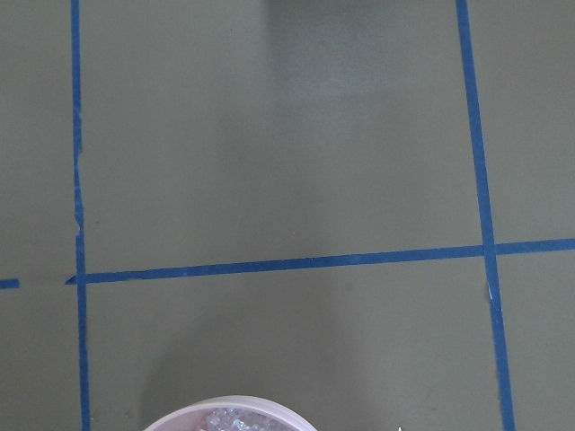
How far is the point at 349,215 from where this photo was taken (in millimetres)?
399

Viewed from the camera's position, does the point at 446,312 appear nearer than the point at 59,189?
Yes

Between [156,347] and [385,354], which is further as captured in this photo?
[156,347]

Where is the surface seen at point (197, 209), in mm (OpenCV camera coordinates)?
(-92, -5, 420)

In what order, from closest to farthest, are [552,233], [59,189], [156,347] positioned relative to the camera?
[552,233] → [156,347] → [59,189]

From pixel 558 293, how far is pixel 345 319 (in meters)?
0.19

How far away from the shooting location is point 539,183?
378 mm

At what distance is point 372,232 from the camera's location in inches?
15.54

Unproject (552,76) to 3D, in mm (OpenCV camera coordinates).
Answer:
(244, -127, 382)

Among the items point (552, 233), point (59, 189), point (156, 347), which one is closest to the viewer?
point (552, 233)

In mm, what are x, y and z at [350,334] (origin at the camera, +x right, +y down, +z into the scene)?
(59, 113, 391)

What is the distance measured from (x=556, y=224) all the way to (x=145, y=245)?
0.39m

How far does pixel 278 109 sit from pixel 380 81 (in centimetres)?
10.3

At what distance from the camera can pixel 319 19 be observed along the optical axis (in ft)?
1.37

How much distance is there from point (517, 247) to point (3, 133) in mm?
544

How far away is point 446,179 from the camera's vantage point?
38.9cm

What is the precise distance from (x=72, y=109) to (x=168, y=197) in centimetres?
14.8

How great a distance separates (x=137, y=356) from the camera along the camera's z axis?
16.45 inches

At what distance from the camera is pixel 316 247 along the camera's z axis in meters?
0.40

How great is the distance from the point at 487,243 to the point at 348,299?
5.40 inches

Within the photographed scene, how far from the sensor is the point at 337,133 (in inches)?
15.97

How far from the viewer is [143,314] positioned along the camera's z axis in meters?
0.42

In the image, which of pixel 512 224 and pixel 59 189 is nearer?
pixel 512 224
